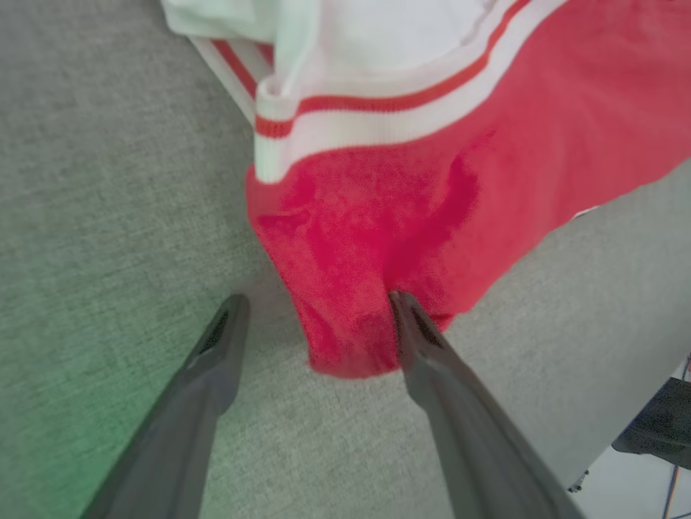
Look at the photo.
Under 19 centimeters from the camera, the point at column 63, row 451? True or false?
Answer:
True
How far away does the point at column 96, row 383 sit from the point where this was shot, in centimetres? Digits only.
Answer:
10.7
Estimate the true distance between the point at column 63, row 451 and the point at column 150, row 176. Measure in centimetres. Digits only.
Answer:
9.0
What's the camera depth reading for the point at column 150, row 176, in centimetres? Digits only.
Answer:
11.0
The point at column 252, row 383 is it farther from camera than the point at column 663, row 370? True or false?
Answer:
False
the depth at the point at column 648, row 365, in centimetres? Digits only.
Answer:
28.1
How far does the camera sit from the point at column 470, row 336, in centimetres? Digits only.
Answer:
17.8
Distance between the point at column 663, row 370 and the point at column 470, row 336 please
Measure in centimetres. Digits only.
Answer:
24.1
